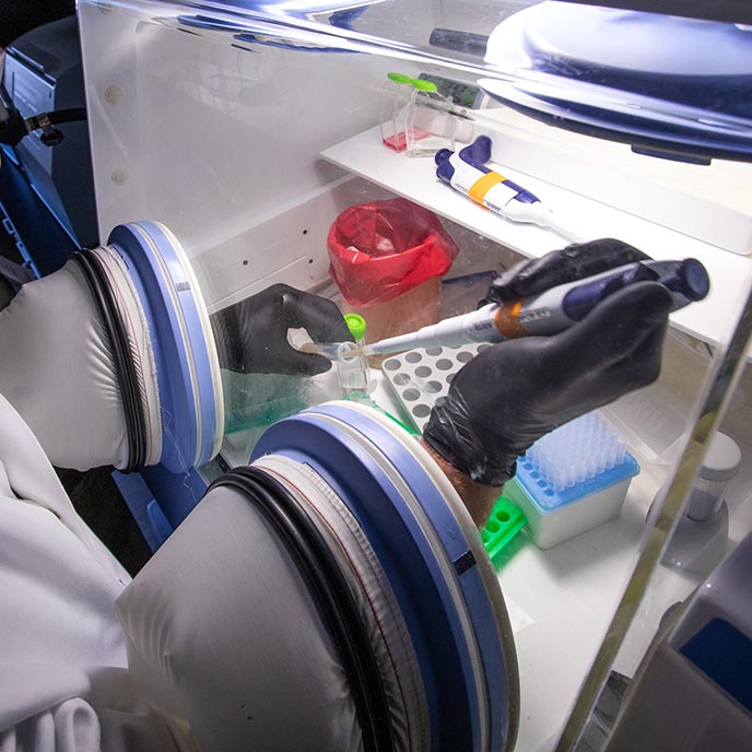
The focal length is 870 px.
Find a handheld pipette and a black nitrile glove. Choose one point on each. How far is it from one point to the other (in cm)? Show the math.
Handheld pipette: pixel (552, 307), depth ≈ 61.7 cm
Black nitrile glove: pixel (550, 369), depth ≈ 60.7 cm
Gap across the image ≈ 4.4 cm
Depth gap = 61.7 - 60.7 = 1.0 cm
Total distance = √(gap across the image² + depth gap²) = √(4.4² + 1.0²) = 4.5 cm
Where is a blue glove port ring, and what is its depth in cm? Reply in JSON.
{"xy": [175, 342], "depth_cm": 87.3}
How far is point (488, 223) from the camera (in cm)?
88.3
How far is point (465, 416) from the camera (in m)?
0.71
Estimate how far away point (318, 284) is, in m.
0.97
